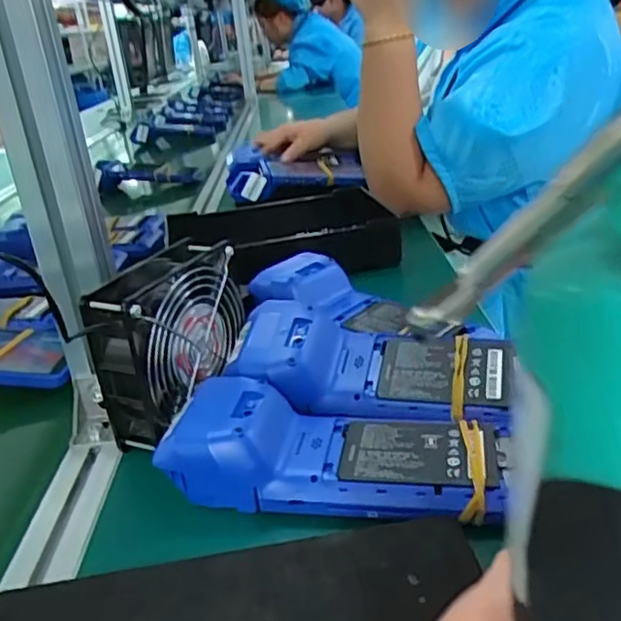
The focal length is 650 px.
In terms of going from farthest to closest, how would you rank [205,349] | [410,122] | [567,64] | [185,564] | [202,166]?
[202,166] > [410,122] > [567,64] > [205,349] > [185,564]

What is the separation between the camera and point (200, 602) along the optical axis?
31.7cm

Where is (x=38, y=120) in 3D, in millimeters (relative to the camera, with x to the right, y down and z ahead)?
(-169, -118, 404)

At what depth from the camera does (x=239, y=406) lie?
394mm

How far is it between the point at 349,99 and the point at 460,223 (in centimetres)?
163.9

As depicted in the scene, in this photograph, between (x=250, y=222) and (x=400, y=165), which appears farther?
(x=400, y=165)

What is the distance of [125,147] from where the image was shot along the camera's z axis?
1813 mm

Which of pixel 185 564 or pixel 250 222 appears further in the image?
pixel 250 222

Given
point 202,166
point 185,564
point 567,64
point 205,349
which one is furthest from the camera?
point 202,166

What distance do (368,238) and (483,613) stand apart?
615 mm

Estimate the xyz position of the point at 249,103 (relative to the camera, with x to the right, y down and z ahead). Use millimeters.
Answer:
(-174, -586, 1831)

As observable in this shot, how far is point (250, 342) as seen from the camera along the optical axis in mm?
449

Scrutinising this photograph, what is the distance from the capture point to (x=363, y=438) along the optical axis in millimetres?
403

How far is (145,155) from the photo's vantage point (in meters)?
1.511

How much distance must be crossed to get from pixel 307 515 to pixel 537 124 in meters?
0.600

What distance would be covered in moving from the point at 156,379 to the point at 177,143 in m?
1.174

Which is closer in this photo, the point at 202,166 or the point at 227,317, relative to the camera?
the point at 227,317

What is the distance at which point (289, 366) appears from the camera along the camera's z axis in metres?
0.440

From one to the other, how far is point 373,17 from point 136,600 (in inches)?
26.11

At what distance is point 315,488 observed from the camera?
0.370 metres

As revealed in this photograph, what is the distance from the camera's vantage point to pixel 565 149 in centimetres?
82.5

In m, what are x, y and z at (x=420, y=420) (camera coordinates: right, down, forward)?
(0.072, 0.072, 0.425)

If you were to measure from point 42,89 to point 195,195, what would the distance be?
2.455 ft
